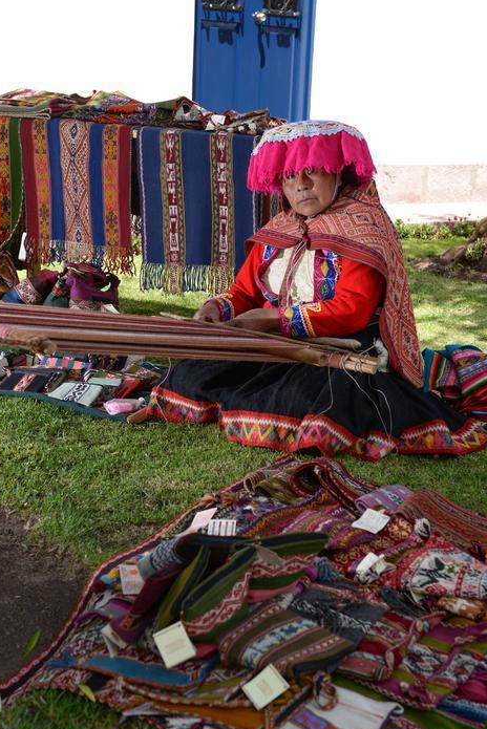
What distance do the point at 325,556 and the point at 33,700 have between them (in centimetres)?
85

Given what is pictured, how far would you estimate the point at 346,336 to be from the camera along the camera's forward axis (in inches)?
125

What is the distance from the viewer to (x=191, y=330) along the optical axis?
9.02 ft

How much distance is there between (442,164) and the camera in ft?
27.3

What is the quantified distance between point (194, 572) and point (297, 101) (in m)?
5.77

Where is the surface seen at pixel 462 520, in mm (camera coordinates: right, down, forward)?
(658, 470, 2499)

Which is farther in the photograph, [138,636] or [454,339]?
[454,339]

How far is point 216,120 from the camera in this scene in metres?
4.28

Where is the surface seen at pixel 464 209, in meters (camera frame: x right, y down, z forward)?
(2.33, -1.64, 8.71)

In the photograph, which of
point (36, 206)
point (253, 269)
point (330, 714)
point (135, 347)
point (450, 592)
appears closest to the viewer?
point (330, 714)

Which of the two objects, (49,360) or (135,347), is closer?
(135,347)

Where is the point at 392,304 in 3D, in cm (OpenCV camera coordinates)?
(57, -23, 315)

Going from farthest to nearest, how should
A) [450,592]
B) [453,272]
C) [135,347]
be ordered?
[453,272] → [135,347] → [450,592]

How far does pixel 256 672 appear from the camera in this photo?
66.9 inches

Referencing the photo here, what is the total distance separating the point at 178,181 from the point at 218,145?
282mm

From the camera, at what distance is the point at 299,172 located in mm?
3130

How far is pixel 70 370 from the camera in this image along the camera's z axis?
392cm

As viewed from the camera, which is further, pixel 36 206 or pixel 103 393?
pixel 36 206

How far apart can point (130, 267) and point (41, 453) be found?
1.71 metres

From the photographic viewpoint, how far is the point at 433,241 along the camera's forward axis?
808 cm

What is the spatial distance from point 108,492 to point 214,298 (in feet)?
3.37

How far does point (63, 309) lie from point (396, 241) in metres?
1.31

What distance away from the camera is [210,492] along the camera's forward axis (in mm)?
2794
